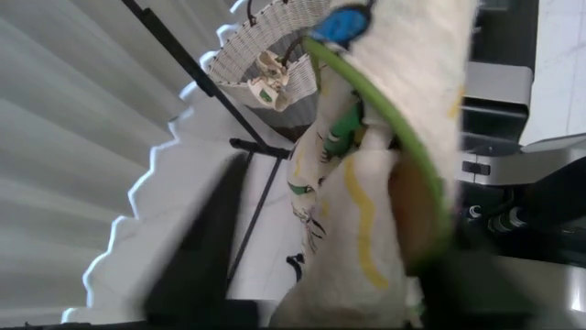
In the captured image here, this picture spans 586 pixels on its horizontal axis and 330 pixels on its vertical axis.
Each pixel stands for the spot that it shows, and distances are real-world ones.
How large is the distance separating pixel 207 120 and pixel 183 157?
0.223m

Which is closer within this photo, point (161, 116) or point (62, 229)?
point (62, 229)

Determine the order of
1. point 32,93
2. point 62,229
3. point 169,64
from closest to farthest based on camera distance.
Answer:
point 32,93 < point 62,229 < point 169,64

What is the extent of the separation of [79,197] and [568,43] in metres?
1.916

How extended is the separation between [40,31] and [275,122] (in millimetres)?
833

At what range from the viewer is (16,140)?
99.5 centimetres

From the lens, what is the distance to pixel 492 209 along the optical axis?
0.313 metres

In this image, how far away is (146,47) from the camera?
131.7 centimetres

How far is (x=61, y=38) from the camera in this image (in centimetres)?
103.0

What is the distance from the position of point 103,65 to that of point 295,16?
0.786 meters

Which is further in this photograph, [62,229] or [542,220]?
[62,229]

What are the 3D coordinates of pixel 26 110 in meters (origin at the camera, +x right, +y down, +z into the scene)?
(-0.901, -0.198, 0.994)

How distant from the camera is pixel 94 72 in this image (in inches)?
45.26

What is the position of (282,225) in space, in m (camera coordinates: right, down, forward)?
(-0.038, 0.221, 1.172)

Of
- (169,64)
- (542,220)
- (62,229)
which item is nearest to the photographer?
(542,220)

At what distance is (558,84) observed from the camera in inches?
38.76

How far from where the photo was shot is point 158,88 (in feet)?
4.642

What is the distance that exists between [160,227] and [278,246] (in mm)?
580

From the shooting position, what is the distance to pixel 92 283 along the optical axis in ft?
4.384

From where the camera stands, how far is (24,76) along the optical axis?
97.1 centimetres

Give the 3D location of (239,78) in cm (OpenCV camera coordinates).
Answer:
(-19.6, -33.6, 110.7)

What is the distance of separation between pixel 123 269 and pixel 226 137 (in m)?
0.751
